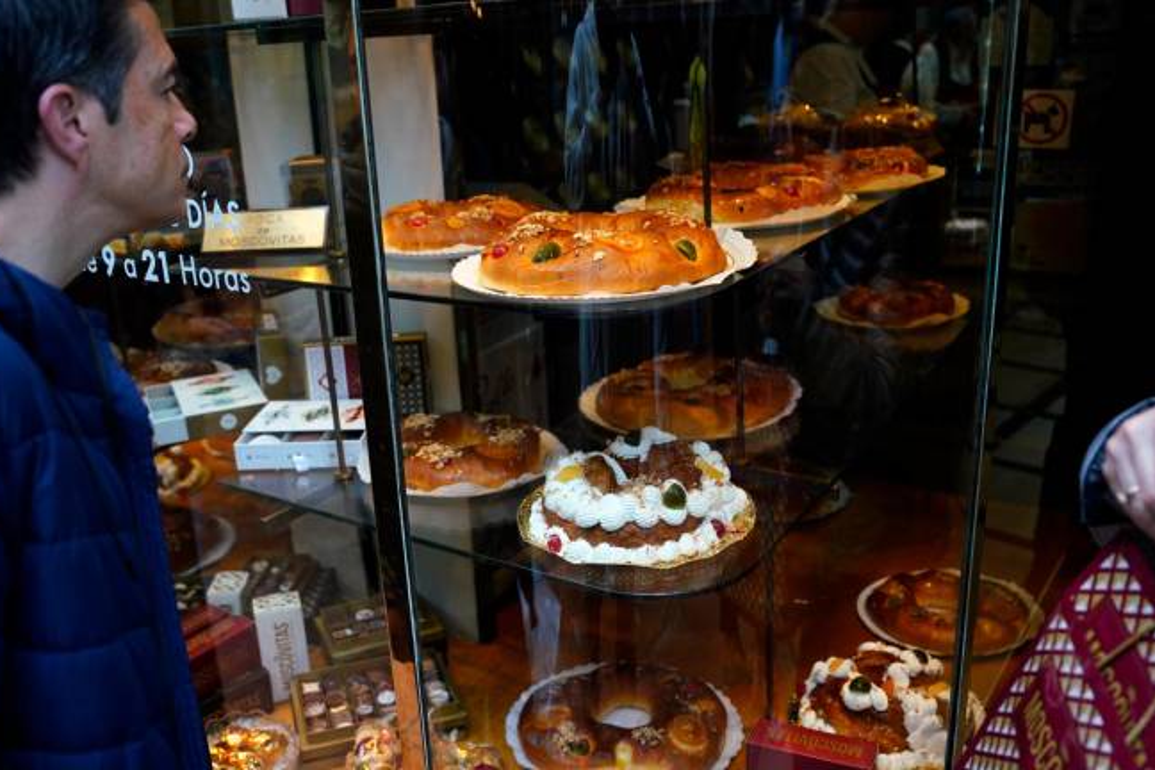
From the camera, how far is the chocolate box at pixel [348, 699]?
2.16 m

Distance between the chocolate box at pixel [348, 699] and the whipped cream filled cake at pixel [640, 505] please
0.69 m

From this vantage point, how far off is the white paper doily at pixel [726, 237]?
1.71 m

